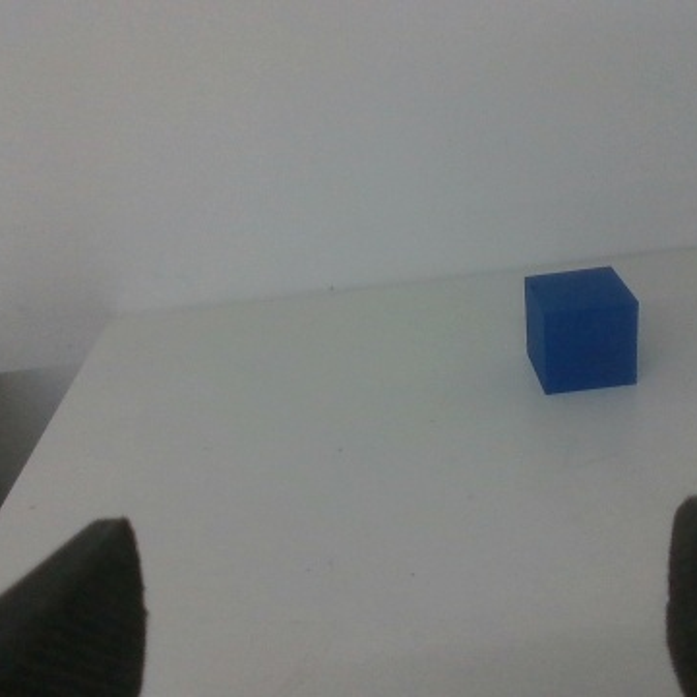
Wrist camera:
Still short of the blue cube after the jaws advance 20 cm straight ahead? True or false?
true

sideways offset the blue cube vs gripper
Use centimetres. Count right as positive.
+10

